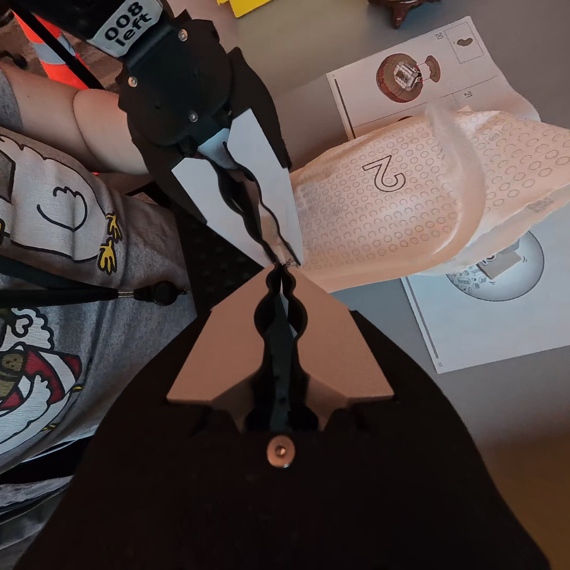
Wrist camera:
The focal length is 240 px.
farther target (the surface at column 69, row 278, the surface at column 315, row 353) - the surface at column 69, row 278
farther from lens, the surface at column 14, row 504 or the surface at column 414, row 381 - the surface at column 14, row 504
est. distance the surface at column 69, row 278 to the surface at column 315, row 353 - 0.278 m
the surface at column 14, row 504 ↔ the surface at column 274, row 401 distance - 0.431 m
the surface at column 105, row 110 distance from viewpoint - 0.299 m
